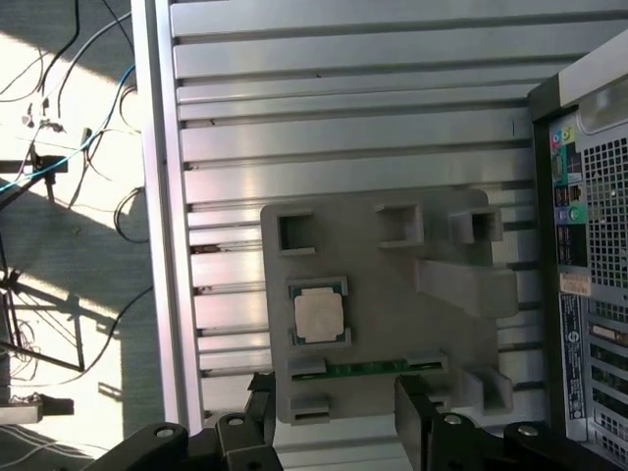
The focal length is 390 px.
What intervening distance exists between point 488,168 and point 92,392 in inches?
51.24

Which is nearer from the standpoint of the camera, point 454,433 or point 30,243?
point 454,433

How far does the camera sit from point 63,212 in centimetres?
117.6

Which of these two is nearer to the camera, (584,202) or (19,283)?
(584,202)

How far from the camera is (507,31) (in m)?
0.373

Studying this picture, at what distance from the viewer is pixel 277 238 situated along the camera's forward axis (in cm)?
32.6

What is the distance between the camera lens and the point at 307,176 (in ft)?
1.214

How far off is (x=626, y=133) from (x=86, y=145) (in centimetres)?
129.7

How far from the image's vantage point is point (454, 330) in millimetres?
372

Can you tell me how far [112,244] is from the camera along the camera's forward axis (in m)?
1.182

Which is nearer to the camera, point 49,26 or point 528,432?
point 528,432

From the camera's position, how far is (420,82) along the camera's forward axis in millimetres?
372

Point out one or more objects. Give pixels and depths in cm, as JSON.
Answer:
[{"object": "tray", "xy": [392, 313], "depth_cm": 36.9}, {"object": "green memory stick", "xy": [367, 369], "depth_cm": 35.5}]

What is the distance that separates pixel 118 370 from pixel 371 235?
3.714ft

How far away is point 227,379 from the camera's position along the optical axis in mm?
372

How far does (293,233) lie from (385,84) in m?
0.167

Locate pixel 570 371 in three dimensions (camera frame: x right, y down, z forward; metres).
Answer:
(0.243, 0.124, 0.362)

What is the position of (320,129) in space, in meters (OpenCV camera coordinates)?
(0.006, -0.106, 0.370)
